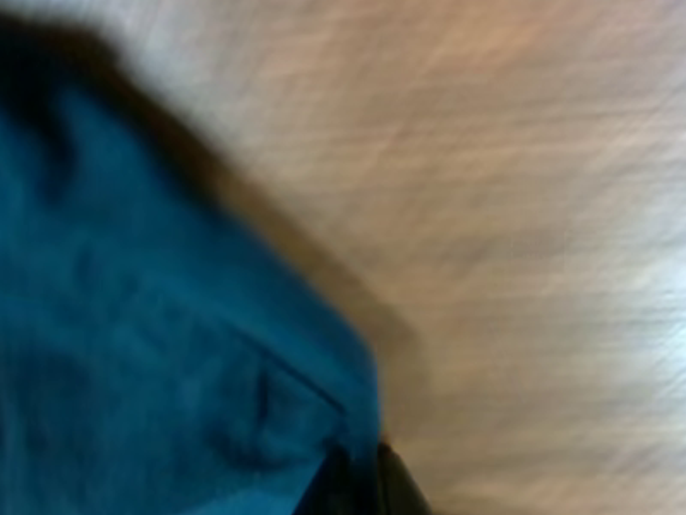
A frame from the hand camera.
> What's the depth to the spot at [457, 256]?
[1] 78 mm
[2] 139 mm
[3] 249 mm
1
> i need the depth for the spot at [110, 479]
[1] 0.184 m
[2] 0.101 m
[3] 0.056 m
2
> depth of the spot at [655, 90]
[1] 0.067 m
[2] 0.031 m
1
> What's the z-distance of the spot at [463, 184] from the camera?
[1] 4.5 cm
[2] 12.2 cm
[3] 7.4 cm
3
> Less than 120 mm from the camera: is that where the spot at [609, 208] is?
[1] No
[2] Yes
2
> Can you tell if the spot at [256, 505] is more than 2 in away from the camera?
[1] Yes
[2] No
1
